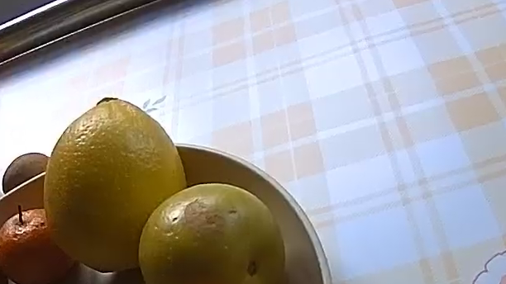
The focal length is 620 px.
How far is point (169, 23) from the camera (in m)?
0.398
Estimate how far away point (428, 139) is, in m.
0.237
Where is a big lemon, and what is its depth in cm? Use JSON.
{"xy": [111, 168], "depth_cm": 21.3}
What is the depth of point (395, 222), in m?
0.215
